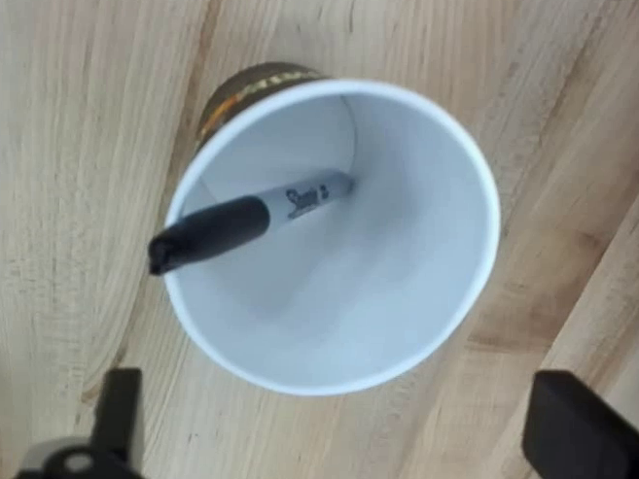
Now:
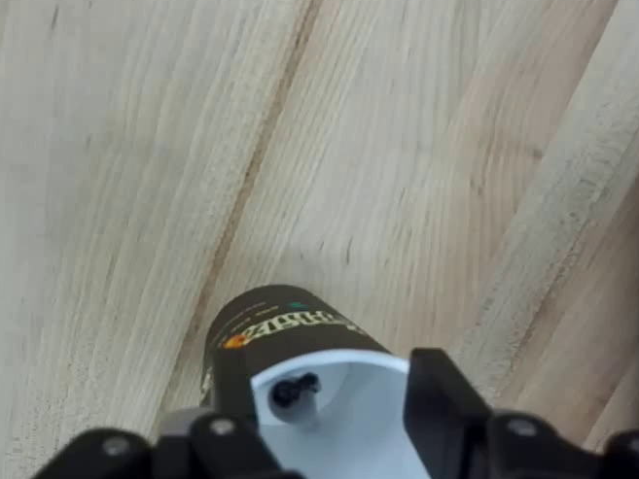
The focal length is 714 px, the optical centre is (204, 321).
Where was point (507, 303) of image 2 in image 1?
[534, 67]
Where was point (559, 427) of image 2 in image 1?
[594, 209]
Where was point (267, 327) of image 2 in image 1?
[256, 90]
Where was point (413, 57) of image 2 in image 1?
out of view
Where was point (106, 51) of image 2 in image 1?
out of view
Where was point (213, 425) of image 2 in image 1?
on the gripper
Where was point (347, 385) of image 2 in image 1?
[356, 170]
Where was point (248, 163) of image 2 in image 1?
out of view
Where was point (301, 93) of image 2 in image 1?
out of view
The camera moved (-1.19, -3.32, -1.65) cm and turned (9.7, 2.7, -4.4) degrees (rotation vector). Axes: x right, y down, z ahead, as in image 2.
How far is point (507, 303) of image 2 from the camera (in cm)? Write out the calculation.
Match in image 1: (534, 67)
Lens distortion: small
Corrected for the turn = (534, 67) rotated by (-9.7, -2.7, 4.4) degrees = (494, 223)
Parallax in y = 223 - 303 = -80 px
Pixels from centre = 223 - 321 = -98 px
Depth = (focal length · move down - pixels from centre · move ahead) / parallax = (714 · (-3.32) - (-98) · (-1.65)) / (-80) = (-2370.48 - 161.7) / (-80) = -2532.18 / (-80) = 31.7 cm
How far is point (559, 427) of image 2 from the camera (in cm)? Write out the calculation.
Match in image 1: (594, 209)
Lens distortion: small
Corrected for the turn = (594, 209) rotated by (-9.7, -2.7, 4.4) degrees = (551, 360)
Parallax in y = 360 - 427 = -67 px
Pixels from centre = 360 - 321 = 39 px
Depth = (focal length · move down - pixels from centre · move ahead) / parallax = (714 · (-3.32) - 39 · (-1.65)) / (-67) = (-2370.48 - (-64.35)) / (-67) = -2306.13 / (-67) = 34.4 cm
